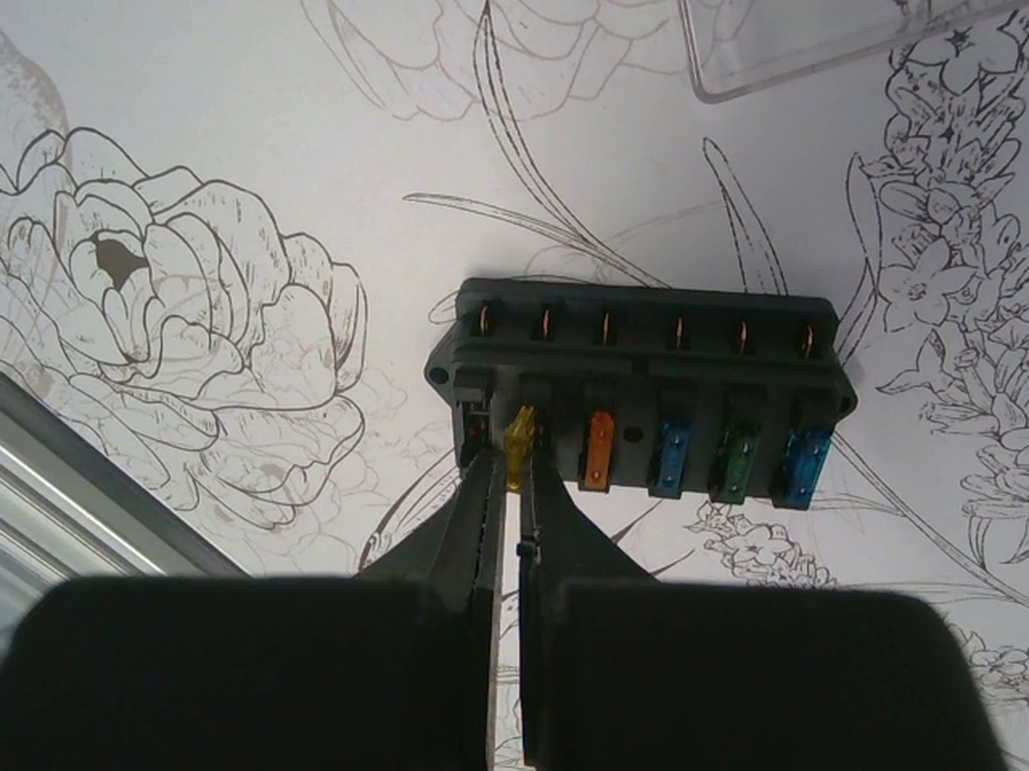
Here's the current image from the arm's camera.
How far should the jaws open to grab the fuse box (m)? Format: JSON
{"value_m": 0.049}
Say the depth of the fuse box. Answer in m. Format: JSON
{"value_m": 0.146}
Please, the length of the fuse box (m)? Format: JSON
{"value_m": 0.107}
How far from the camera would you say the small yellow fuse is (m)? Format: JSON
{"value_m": 0.141}
